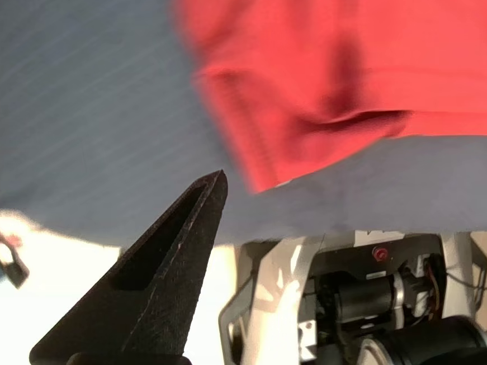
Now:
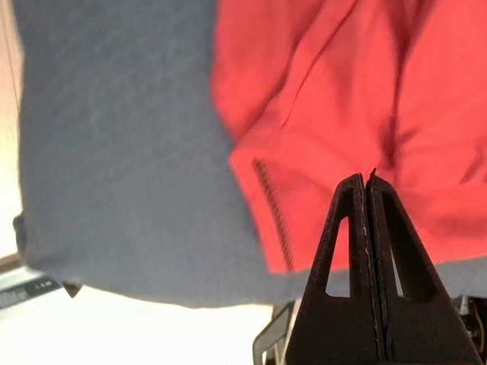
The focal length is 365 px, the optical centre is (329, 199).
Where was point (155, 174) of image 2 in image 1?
[123, 96]
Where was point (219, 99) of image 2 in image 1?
[185, 16]
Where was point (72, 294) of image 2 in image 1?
[18, 284]
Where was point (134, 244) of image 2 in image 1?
[103, 174]
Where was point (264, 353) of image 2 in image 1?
[230, 327]
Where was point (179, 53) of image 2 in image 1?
out of view
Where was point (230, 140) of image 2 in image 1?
[196, 61]
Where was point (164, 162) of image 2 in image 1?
[132, 84]
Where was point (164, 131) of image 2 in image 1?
[131, 51]
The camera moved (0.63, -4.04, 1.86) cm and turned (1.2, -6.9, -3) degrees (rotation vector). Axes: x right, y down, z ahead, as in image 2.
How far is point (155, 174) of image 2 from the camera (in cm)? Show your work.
Same point in image 1: (123, 96)
Lens distortion: small
Without the rotation = (123, 96) rotated by (-1.2, 6.9, 3) degrees = (183, 101)
Shift in y = 101 - 174 = -73 px
Pixels from centre = 101 - 199 = -98 px
Depth = (focal length * move down - pixels from centre * move ahead) / shift = (365 * (-4.04) - (-98) * 1.86) / (-73) = (-1474.6 - (-182.28)) / (-73) = -1292.32 / (-73) = 17.7 cm
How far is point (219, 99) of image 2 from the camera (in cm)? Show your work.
Same point in image 1: (185, 16)
Lens distortion: small
Without the rotation = (185, 16) rotated by (-1.2, 6.9, 3) degrees = (244, 26)
Shift in y = 26 - 99 = -73 px
Pixels from centre = 26 - 199 = -173 px
Depth = (focal length * move down - pixels from centre * move ahead) / shift = (365 * (-4.04) - (-173) * 1.86) / (-73) = (-1474.6 - (-321.78)) / (-73) = -1152.82 / (-73) = 15.8 cm
